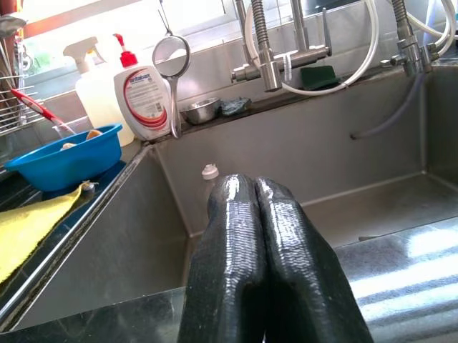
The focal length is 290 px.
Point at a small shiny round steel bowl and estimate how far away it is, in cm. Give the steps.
Location: (197, 113)
Opposite edges: (184, 118), (220, 106)
Apparent span = √((220 - 184)² + (118 - 106)²) = 38 px
Real span ≈ 7.5 cm
Depth = focal length × real span / apparent span = 290 × 7.5 / 38 = 57.2 cm
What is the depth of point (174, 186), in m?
0.59
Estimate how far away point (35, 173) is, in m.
0.38
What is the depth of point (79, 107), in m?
0.60
